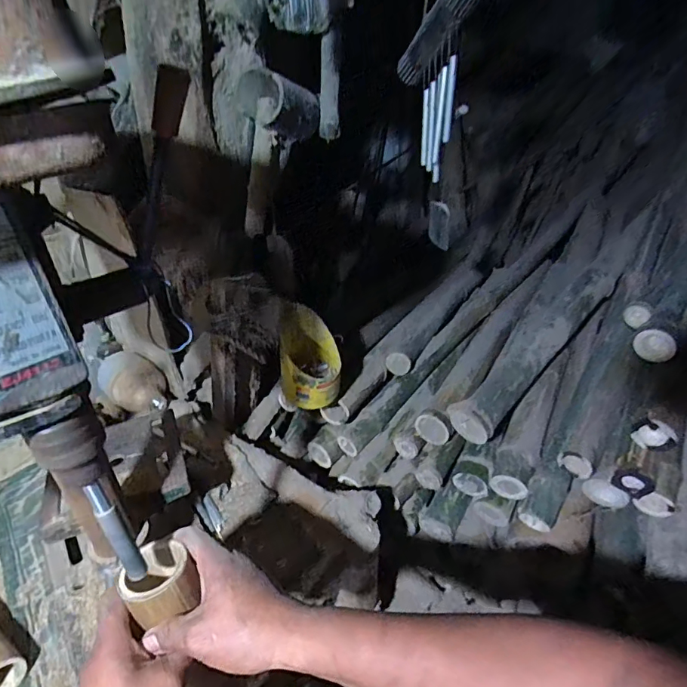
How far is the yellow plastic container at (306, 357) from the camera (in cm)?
71.6
